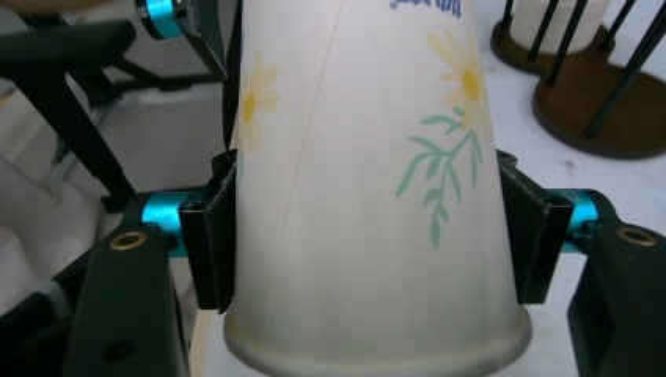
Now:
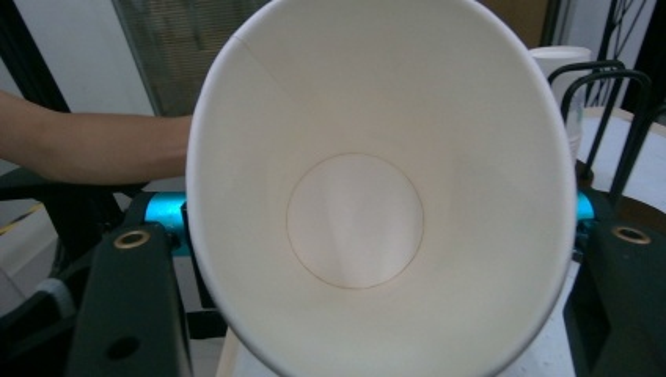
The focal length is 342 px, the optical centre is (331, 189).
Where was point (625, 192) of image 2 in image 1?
[642, 66]
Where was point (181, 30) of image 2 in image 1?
out of view
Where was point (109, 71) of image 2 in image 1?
out of view
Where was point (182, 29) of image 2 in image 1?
out of view
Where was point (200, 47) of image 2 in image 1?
out of view
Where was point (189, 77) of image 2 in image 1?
out of view
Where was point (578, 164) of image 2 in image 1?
[599, 31]
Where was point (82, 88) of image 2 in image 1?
out of view
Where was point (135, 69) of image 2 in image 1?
out of view
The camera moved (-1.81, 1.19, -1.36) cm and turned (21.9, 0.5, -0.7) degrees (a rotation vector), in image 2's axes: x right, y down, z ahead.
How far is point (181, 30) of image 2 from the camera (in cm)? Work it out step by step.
In image 1: out of view, so can't triangulate
Depth by eye ≈ 225.4 cm
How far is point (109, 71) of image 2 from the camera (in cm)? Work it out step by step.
In image 1: out of view, so can't triangulate
Depth by eye ≈ 240.4 cm
